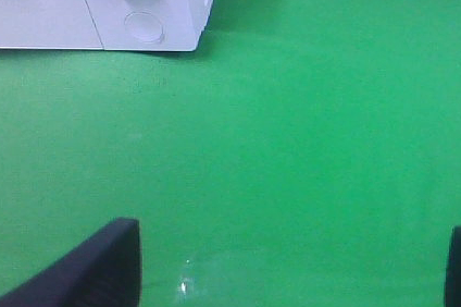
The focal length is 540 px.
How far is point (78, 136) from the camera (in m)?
0.478
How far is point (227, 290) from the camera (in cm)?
38.4
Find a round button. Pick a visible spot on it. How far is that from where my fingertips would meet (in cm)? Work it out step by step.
Where the fingertips would meet: pixel (300, 259), depth ≈ 12.0 cm
Round button: pixel (142, 24), depth ≈ 50.4 cm
Ahead = object depth − fingertip depth = 50.4 − 12.0 = 38.4 cm
Right of the fingertips ≈ -14.5 cm
Down from the fingertips ≈ -11.8 cm
Straight-line distance = √(ahead² + right² + down²) = √(38.4² + (-14.5)² + (-11.8)²) = 42.7 cm
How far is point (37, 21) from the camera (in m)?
0.509
